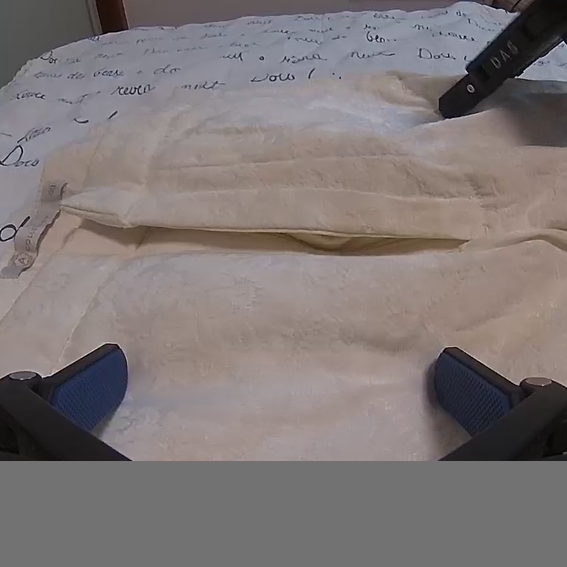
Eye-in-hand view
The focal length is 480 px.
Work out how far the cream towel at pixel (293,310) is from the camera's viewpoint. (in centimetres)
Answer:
about 15.2 cm
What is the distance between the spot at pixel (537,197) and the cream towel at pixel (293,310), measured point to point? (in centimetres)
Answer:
about 11.2 cm
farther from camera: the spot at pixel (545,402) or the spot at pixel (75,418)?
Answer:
the spot at pixel (75,418)
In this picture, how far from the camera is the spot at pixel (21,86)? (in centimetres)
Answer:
about 46.0 cm
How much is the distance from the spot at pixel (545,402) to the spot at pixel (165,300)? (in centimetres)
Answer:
about 11.9 cm
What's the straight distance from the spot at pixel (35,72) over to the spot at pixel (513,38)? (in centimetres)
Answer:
about 55.6 cm
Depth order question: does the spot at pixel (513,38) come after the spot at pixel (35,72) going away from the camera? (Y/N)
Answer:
N
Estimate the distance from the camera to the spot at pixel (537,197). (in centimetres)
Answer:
about 18.0 cm
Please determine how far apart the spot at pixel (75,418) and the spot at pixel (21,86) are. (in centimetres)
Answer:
about 47.4 cm
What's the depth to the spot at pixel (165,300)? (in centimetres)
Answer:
about 15.8 cm
